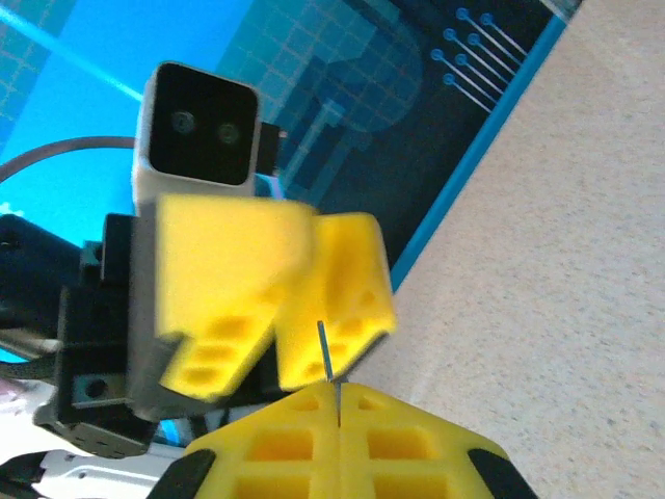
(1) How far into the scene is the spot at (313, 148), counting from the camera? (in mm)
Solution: Approximately 659 millimetres.
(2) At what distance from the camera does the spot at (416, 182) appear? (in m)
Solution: It's 0.707 metres away.
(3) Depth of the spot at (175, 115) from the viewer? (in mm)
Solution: About 155 millimetres from the camera.
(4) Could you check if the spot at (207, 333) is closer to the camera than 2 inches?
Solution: no
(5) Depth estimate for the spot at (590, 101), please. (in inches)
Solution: Somewhere near 18.7 inches.
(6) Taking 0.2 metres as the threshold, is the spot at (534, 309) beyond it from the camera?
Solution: yes
